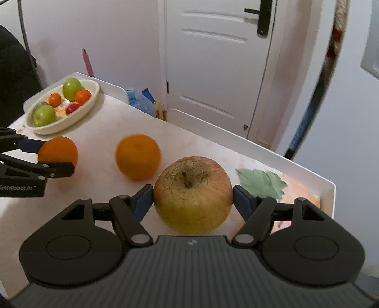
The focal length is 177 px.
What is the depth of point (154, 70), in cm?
131.6
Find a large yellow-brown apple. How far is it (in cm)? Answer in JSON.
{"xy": [192, 196], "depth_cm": 11.5}
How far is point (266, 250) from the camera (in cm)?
4.8
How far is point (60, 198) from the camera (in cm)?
18.5
